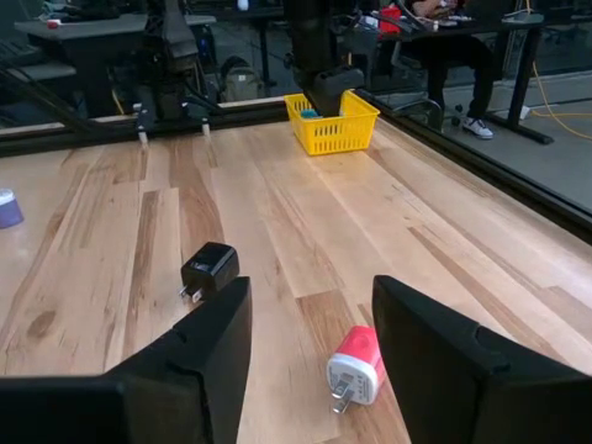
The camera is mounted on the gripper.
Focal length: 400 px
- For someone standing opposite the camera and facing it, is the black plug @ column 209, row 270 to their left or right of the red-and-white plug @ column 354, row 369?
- right
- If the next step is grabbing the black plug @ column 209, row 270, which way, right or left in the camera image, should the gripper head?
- left
